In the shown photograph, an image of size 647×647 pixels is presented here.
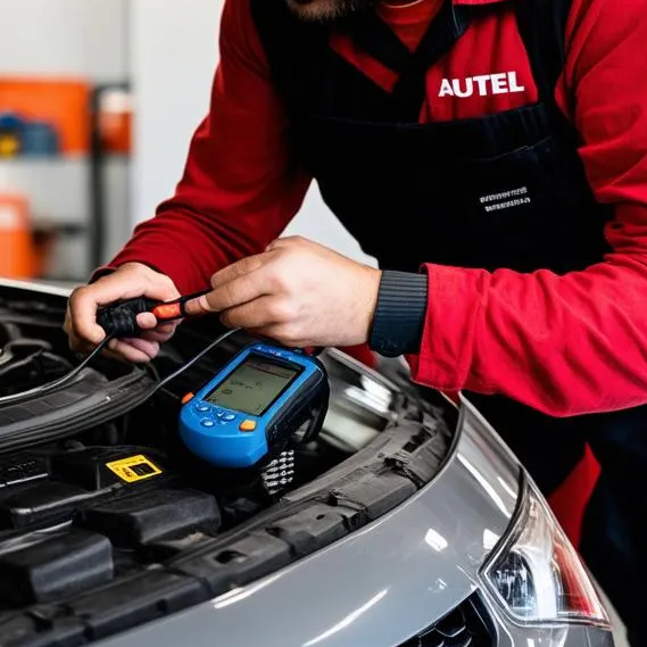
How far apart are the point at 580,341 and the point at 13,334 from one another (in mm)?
718

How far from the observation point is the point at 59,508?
1102 millimetres

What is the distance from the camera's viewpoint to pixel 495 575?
116cm

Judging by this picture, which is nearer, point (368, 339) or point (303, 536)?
point (303, 536)

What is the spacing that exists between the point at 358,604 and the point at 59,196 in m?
5.30

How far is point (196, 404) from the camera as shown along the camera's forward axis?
4.18 feet

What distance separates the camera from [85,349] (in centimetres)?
141

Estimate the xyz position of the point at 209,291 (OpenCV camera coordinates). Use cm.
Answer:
(-11, -3, 129)

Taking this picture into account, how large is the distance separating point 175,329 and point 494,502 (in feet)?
1.46

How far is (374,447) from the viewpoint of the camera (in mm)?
1304

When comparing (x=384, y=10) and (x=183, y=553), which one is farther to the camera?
(x=384, y=10)

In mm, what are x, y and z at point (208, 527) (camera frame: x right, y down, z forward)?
(-99, 174, 1127)

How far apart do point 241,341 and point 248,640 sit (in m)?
0.62

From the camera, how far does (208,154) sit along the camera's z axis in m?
1.69

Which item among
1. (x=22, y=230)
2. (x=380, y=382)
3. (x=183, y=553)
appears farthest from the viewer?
(x=22, y=230)

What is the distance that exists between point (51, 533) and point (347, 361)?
584mm

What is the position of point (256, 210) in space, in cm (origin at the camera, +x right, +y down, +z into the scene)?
(-9, -15, 171)

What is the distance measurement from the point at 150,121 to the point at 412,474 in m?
3.26

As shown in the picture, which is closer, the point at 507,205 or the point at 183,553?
the point at 183,553

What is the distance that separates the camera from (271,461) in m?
1.28

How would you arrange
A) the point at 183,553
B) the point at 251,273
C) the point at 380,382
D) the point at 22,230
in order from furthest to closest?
the point at 22,230 > the point at 380,382 > the point at 251,273 > the point at 183,553

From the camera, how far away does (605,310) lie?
4.06ft

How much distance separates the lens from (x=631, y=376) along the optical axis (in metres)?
1.26
